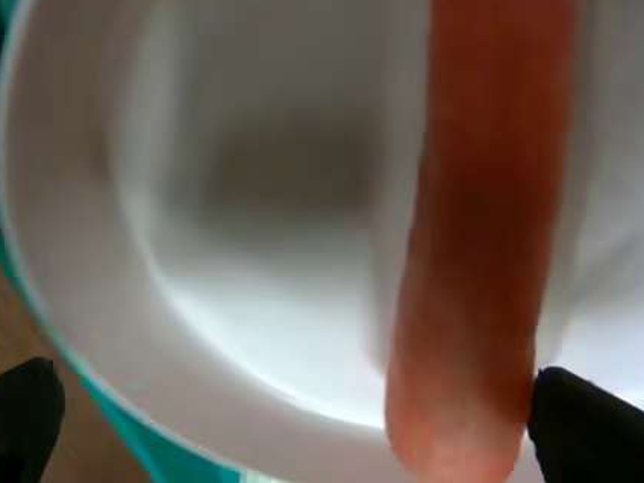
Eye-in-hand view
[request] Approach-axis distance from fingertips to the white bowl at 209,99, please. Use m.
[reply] 0.017 m
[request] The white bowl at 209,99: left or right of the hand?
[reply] left
